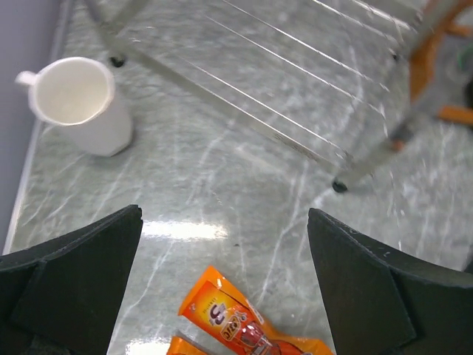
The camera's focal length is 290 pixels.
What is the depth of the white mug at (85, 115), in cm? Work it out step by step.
Actual size ~ 12.3 cm
Opposite edges: (55, 61), (108, 156)
Size in pixels = sqrt((108 - 55)**2 + (156 - 61)**2) = 109 px
Depth = focal length * actual size / size in pixels = 290 * 12.3 / 109 = 32.7 cm
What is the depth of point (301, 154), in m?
0.419
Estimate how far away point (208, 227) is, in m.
0.380
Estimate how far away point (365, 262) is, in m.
0.082
